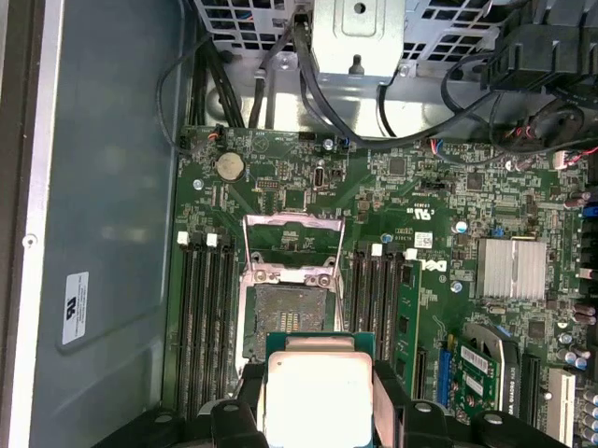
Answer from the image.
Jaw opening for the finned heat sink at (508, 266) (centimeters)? About 4.6cm.
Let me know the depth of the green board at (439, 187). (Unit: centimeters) About 26.6cm.
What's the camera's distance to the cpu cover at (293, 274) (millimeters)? About 267mm.
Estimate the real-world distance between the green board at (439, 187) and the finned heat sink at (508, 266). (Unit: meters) About 0.074m.
